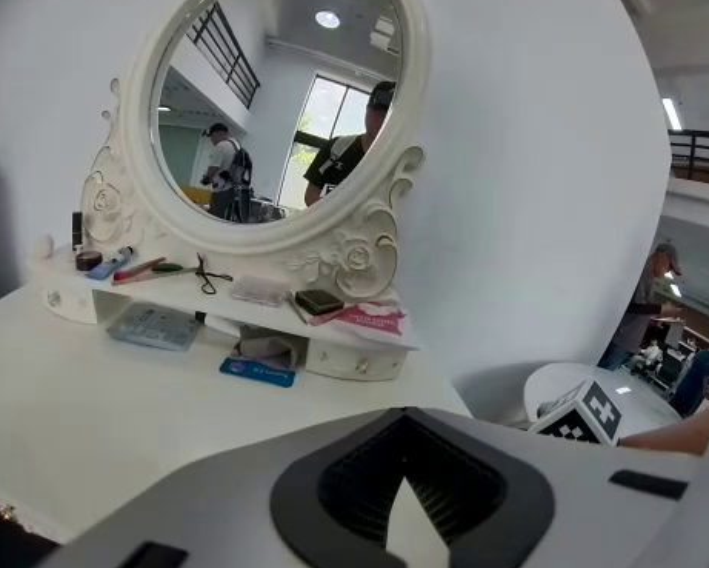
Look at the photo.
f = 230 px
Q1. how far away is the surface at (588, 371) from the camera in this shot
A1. 67.5 centimetres

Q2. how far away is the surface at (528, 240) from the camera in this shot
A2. 50.0 centimetres

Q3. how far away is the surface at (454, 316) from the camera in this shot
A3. 54.8 centimetres

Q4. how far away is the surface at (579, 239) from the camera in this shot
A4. 51.9 centimetres

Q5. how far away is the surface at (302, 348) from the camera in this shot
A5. 37.4 centimetres

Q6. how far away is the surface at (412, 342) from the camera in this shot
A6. 33.5 centimetres

